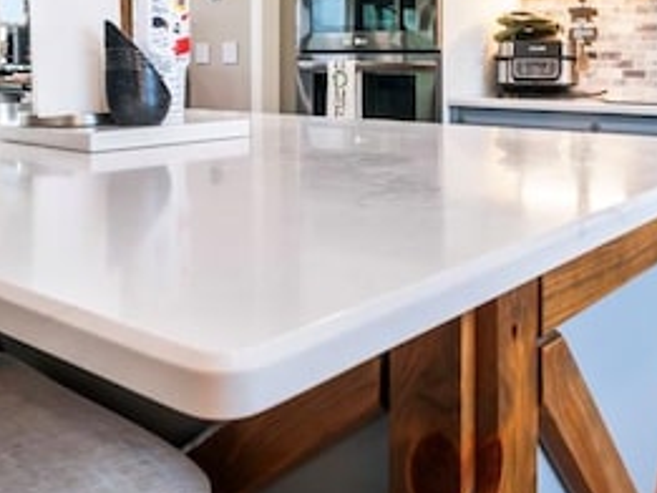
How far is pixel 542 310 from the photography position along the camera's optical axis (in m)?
0.67

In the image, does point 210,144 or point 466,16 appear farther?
point 466,16

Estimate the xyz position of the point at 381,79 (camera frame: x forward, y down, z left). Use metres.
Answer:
(3.33, -0.68, -0.21)

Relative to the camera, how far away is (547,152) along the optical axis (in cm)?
115

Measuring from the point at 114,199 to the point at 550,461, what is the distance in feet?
1.50

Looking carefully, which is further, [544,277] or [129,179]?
[129,179]

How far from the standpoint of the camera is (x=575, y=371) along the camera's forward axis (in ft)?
2.45

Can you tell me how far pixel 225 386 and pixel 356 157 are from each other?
78 centimetres

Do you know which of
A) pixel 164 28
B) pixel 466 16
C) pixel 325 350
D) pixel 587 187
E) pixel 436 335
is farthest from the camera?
pixel 466 16

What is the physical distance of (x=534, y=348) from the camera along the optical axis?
662mm

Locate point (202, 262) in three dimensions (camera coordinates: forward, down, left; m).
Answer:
(0.53, 0.01, 0.08)

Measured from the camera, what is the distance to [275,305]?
1.44 feet

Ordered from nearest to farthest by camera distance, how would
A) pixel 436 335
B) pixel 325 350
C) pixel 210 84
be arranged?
1. pixel 325 350
2. pixel 436 335
3. pixel 210 84

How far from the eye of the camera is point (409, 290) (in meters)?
0.47

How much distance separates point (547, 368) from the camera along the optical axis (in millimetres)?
689

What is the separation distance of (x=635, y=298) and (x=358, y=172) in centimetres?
34

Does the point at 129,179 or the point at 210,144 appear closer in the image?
the point at 129,179

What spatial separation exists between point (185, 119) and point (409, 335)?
1.05 meters

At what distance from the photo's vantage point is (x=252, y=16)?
4.37 meters

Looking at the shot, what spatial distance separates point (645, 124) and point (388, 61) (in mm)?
1033

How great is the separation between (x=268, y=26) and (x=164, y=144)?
329 cm

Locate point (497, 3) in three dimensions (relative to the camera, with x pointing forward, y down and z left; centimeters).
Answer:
(343, -102, -71)

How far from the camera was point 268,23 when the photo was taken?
437 cm
